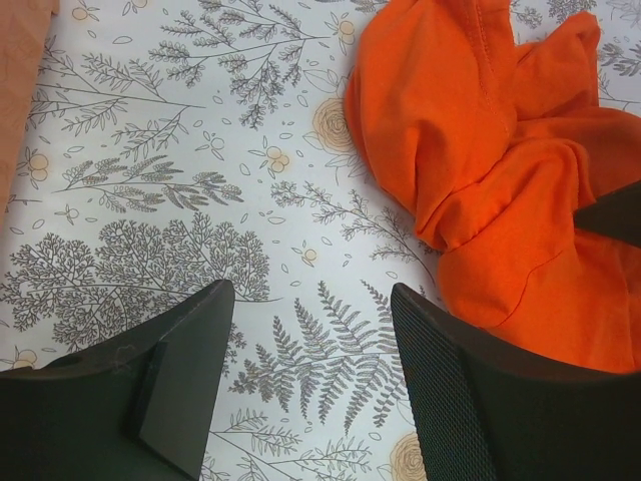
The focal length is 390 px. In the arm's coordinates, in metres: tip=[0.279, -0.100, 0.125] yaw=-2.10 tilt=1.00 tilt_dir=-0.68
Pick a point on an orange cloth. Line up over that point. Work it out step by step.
Orange cloth: at (486, 132)
Where the gripper would land: (273, 289)
Error right in the image: about 0.120 m
Error up in the image: about 0.094 m
Image right, in the arm's axes = (cos(yaw), sin(yaw)) = (cos(-2.10), sin(-2.10)) = (-0.505, -0.863)
Image up, in the arm's axes = (-sin(yaw), cos(yaw)) = (0.863, -0.505)
Move = error right * image right + error up * image up = 0.120 * (-0.505, -0.863) + 0.094 * (0.863, -0.505) = (0.021, -0.151) m
Goal = tip + move = (0.279, -0.100) + (0.021, -0.151) = (0.300, -0.251) m
Length of the move = sqrt(0.021^2 + (-0.151)^2) = 0.152 m
Lined up before moving (within 0.02 m)? 0.152 >= 0.02, so no
